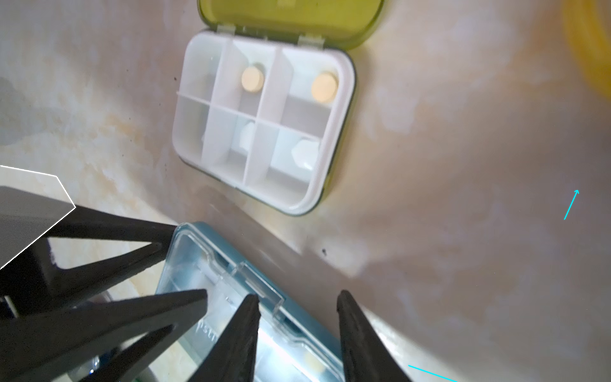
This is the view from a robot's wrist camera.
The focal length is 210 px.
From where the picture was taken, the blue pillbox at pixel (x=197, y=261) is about 13.2 centimeters away.
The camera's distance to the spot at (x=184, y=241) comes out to 13.0 centimeters.
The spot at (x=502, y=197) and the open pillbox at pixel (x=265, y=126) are 9.8 centimeters apart.
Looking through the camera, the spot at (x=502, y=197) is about 7.8 centimeters away.
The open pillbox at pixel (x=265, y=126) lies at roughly 9.9 centimeters from the camera.
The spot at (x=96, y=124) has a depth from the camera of 18.6 centimeters.
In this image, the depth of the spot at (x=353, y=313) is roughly 8.0 centimeters.
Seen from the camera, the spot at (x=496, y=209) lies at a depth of 7.9 centimeters.
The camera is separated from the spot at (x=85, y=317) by 7.3 centimeters.
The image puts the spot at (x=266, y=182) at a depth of 10.6 centimeters.
